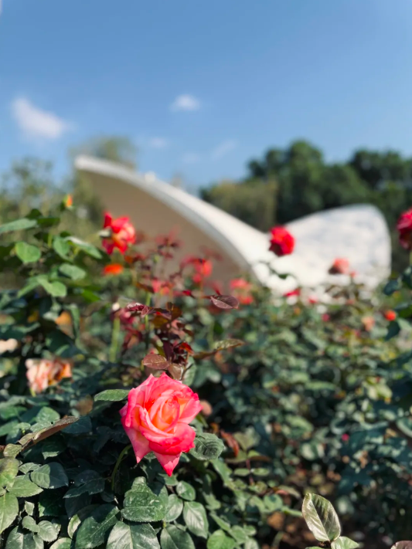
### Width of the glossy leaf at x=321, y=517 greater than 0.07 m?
no

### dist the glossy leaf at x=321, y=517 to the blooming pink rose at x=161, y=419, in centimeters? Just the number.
18.0

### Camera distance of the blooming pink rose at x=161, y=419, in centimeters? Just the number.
64.4

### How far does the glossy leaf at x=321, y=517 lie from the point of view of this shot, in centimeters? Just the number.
66.4

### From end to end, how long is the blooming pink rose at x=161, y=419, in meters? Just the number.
0.094

